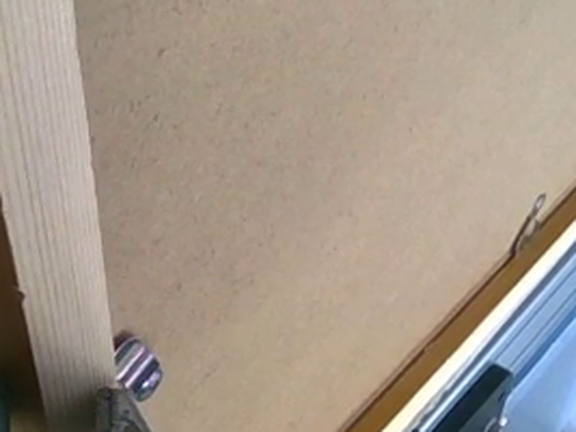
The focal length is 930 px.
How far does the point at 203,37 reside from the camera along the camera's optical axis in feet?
0.494

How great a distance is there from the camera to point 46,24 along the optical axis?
103 mm

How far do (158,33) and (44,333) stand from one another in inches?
1.91

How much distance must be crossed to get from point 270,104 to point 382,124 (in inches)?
1.94

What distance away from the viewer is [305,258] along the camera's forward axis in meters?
0.217

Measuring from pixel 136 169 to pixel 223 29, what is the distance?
0.088 ft

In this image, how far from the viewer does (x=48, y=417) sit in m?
0.139

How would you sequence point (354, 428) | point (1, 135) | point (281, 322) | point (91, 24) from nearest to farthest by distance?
1. point (1, 135)
2. point (91, 24)
3. point (281, 322)
4. point (354, 428)

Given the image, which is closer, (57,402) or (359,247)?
(57,402)

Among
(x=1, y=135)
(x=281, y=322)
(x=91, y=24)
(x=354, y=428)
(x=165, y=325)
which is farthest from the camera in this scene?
(x=354, y=428)

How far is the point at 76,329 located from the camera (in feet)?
0.441

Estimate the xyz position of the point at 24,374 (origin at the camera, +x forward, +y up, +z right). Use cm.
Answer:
(13.4, -2.4, -3.9)

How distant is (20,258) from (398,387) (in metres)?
0.214

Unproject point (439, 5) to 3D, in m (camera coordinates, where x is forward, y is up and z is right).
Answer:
(0.215, 0.046, 0.031)

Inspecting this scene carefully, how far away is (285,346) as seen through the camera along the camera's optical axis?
0.233 m

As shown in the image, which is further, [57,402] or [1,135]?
[57,402]

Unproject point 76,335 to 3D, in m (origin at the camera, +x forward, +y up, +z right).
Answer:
(0.135, -0.018, -0.032)

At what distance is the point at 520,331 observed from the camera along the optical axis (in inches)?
18.71

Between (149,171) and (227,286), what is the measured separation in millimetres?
46

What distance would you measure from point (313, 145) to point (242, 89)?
3.4cm

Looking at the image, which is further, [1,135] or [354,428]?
[354,428]

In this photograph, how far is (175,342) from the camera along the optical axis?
187 mm

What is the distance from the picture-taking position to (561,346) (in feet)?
1.910
